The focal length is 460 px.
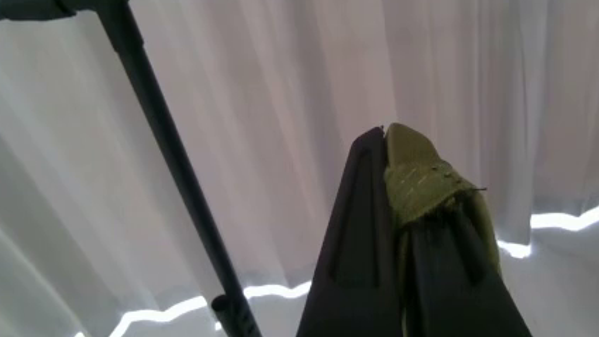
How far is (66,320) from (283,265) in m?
0.667

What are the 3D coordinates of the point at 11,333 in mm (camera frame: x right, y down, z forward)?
(-842, 486, 1455)

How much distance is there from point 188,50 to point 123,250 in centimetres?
63.7

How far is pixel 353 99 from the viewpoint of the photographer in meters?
1.147

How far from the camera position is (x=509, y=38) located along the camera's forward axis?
1.060m

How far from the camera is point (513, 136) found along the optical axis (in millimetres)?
1212

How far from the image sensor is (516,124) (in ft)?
3.900

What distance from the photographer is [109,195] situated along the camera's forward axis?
125.0 centimetres

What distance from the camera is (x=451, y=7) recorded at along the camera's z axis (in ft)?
3.334

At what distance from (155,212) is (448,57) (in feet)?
2.820

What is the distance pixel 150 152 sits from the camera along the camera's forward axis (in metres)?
1.162

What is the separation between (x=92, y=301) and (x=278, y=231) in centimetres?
59.0

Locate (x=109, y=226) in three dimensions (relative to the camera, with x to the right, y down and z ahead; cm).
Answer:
(-51.1, 15.7, 131.4)

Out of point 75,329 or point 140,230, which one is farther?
point 75,329

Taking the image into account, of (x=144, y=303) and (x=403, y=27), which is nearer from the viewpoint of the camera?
(x=403, y=27)

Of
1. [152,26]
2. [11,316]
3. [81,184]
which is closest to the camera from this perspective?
[152,26]

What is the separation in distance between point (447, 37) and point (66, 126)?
916mm

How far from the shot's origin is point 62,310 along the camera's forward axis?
4.712 ft

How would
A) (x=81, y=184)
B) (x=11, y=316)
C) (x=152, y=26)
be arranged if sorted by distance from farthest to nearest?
(x=11, y=316) → (x=81, y=184) → (x=152, y=26)

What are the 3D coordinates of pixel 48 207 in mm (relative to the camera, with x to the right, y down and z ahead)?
(-649, 102, 1273)

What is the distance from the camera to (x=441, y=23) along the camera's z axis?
1039 millimetres

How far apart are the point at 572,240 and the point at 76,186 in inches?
57.44
